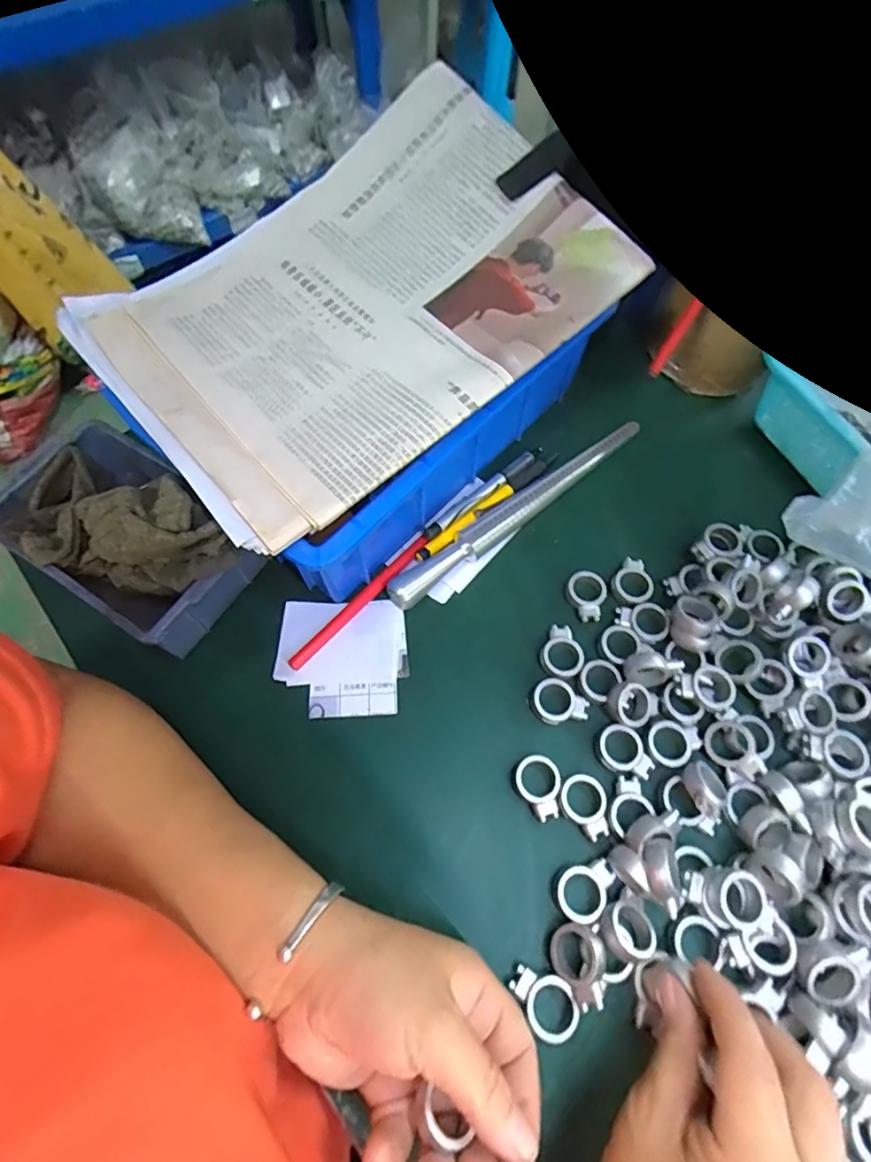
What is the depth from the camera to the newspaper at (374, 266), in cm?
30.5
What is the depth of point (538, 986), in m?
0.249
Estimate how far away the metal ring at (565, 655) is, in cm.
33.2
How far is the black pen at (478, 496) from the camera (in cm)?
37.8
